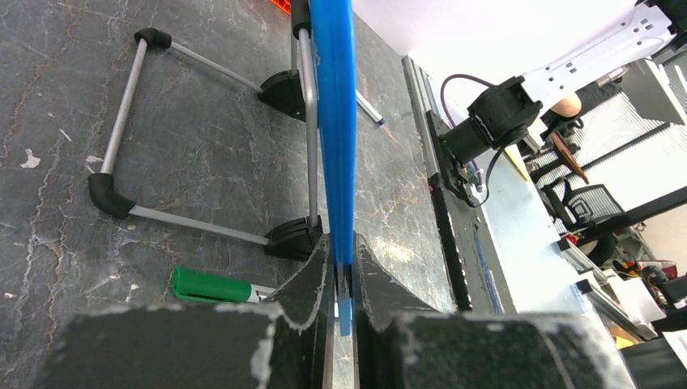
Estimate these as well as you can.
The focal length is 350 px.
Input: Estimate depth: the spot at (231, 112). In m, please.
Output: 0.277
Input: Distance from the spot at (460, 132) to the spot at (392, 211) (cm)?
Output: 26.1
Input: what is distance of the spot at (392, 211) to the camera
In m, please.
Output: 0.378
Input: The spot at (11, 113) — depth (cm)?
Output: 16.7
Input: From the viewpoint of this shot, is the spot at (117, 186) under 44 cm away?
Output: Yes
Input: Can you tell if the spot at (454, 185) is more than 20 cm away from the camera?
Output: Yes
